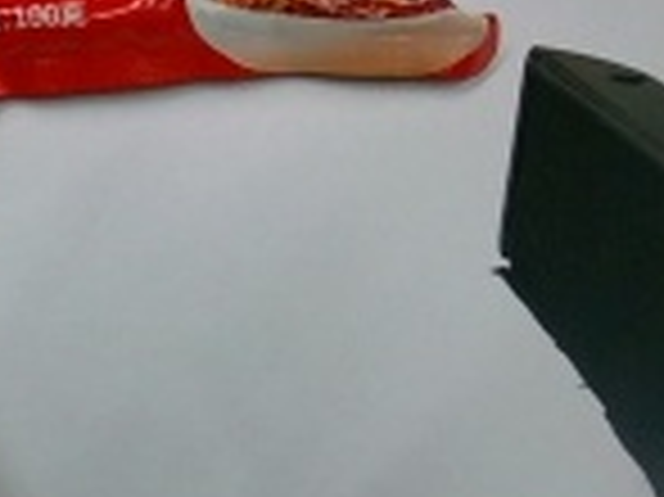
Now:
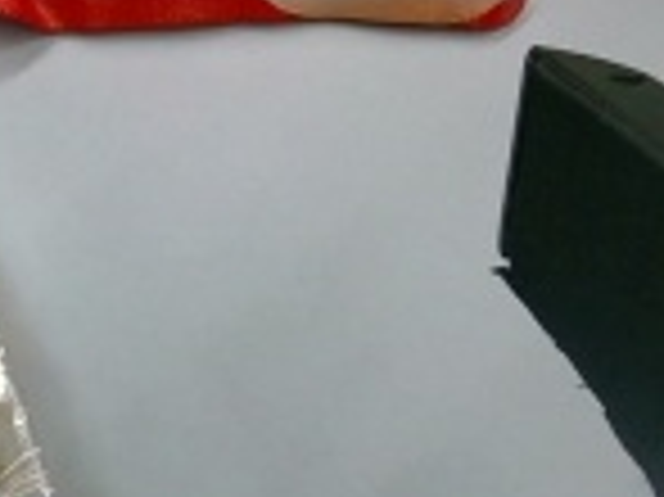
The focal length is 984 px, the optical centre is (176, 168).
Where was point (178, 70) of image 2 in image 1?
[136, 136]
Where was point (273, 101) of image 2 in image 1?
[237, 167]
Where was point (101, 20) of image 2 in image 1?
[53, 84]
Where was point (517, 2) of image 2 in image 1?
[488, 49]
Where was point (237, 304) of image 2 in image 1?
[205, 399]
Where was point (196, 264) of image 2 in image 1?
[161, 355]
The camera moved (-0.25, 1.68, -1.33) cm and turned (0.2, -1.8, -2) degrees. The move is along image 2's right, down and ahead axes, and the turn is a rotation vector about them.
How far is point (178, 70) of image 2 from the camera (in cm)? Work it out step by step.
Match in image 1: (136, 136)
Lens distortion: small
Corrected for the turn = (136, 136) rotated by (-0.2, 1.8, 2) degrees = (168, 139)
Parallax in y = 139 - 70 = 69 px
Pixels from centre = 139 - 168 = -29 px
Depth = (focal length * move down - pixels from centre * move ahead) / parallax = (984 * 1.68 - (-29) * (-1.33)) / 69 = (1653.12 - 38.57) / 69 = 1614.55 / 69 = 23.4 cm
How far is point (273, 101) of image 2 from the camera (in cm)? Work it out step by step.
Match in image 1: (237, 167)
Lens distortion: small
Corrected for the turn = (237, 167) rotated by (-0.2, 1.8, 2) degrees = (268, 173)
Parallax in y = 173 - 101 = 72 px
Pixels from centre = 173 - 168 = 5 px
Depth = (focal length * move down - pixels from centre * move ahead) / parallax = (984 * 1.68 - 5 * (-1.33)) / 72 = (1653.12 - (-6.65)) / 72 = 1659.77 / 72 = 23.1 cm
